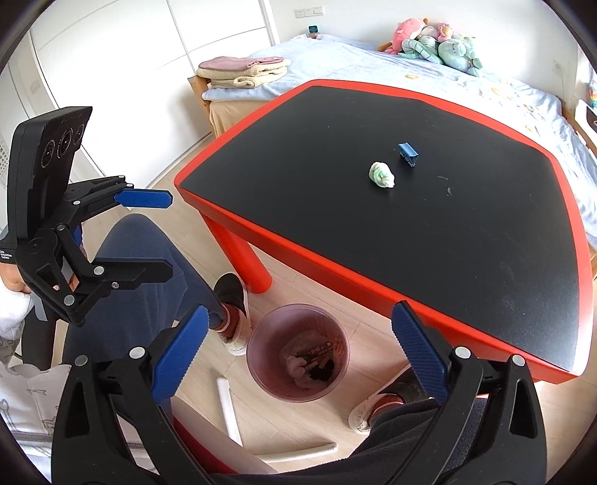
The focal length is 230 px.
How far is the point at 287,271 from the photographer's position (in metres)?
0.756

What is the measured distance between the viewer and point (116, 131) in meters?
0.906

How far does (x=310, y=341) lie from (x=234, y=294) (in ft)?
0.886

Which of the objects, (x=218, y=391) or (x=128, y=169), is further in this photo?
(x=128, y=169)

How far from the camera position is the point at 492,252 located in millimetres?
183

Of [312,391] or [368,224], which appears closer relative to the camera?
[368,224]

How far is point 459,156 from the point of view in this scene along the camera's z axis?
0.895 feet

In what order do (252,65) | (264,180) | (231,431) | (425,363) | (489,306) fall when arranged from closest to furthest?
(425,363) < (489,306) < (264,180) < (231,431) < (252,65)

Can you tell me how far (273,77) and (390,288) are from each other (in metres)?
0.944

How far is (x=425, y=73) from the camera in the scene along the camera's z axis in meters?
0.703

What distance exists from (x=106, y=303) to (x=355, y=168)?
1.195ft

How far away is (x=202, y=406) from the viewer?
1.757 ft

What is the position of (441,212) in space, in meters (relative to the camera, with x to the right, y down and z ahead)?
(0.164, -0.034, 0.225)

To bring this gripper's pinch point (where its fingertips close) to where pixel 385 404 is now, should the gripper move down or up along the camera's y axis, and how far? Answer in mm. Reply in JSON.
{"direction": "down", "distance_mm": 312}

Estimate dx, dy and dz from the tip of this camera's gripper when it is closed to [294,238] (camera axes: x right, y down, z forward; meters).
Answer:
(-0.006, -0.040, 0.112)

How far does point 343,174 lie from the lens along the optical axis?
0.286 metres

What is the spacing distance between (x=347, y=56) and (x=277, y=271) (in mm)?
1137

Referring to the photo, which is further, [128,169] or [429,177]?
[128,169]

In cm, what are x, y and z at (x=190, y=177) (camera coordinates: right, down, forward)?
(-18.9, -11.3, 35.8)

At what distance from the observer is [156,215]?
3.559 ft

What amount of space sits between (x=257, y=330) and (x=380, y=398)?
0.336 m

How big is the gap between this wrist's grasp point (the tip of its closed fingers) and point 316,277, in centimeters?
11.7

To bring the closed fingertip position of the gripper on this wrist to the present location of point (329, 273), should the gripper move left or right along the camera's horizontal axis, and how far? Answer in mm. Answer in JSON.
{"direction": "right", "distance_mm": 29}

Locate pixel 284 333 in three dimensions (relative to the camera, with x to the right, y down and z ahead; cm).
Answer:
(-3.5, 23.2, 55.2)

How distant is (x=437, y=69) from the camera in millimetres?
740

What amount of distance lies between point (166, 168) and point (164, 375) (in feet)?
5.253

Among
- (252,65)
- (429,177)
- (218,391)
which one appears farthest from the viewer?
(252,65)
